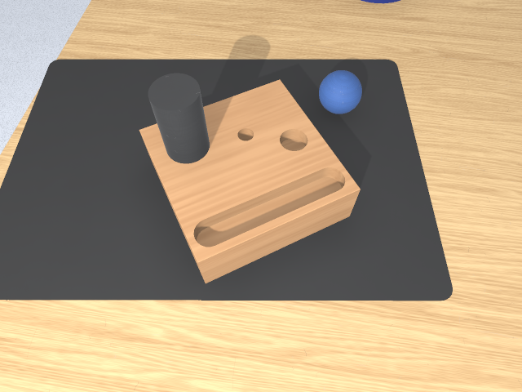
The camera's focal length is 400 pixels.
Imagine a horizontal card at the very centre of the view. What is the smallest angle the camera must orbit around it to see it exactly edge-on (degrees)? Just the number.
59
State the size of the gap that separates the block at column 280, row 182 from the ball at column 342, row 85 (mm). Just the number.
38
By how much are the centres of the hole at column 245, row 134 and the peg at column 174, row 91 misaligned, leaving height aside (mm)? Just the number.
50
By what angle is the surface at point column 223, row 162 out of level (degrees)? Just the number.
0
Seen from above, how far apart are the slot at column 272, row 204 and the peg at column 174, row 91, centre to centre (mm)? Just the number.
91
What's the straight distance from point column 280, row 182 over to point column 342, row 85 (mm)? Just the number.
130
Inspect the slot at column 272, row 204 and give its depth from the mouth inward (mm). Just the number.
14
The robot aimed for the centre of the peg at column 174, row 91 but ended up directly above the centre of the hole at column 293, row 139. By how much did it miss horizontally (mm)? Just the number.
90
